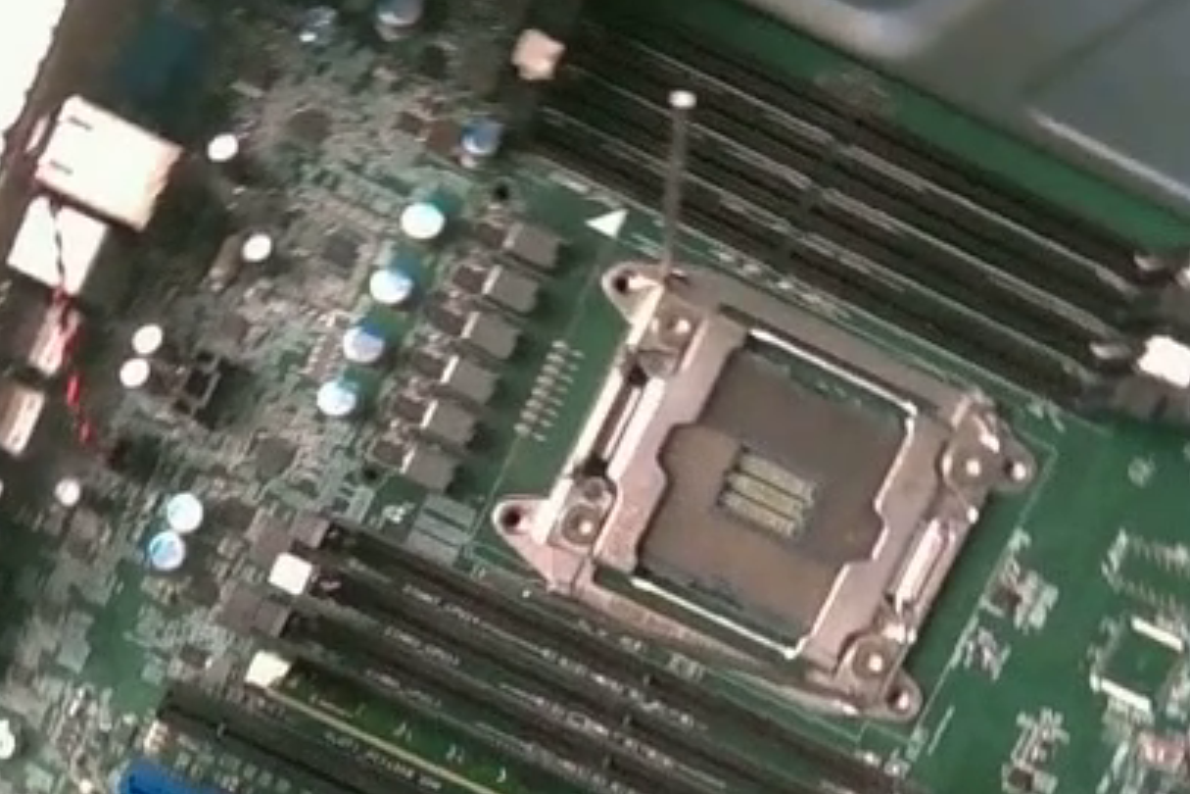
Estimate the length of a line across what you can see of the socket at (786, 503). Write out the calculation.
Actual span ~ 8.5 cm
Edges: (591, 411), (944, 578)
Span in the image = sqrt((944 - 591)**2 + (578 - 411)**2) = 391 px
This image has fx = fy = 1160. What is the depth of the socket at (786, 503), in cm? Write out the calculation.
Distance = focal length * actual span / span in the image = 1160 * 8.5 / 391 = 25.2 cm
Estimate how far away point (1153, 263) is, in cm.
24.2
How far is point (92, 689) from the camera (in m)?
0.259
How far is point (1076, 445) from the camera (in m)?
0.252
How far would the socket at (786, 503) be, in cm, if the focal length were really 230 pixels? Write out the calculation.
Distance = focal length * actual span / span in the image = 230 * 8.5 / 391 = 5.0 cm
